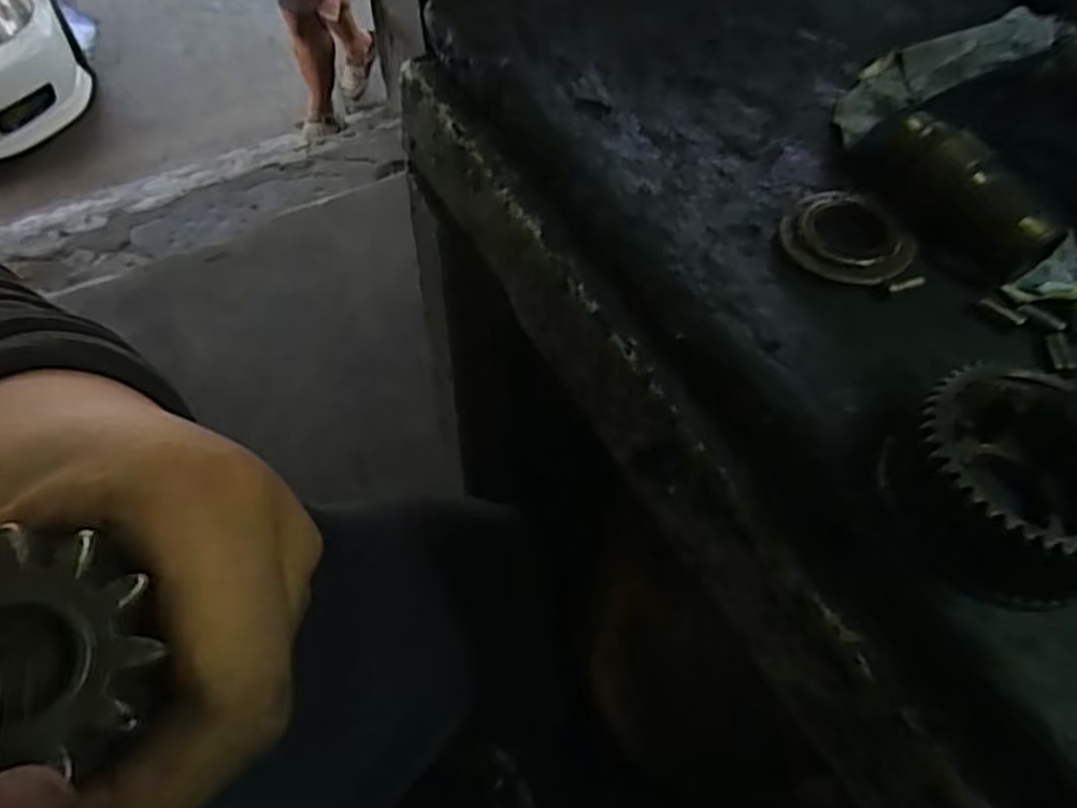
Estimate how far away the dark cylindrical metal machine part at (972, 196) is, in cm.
26.9
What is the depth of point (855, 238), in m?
0.276
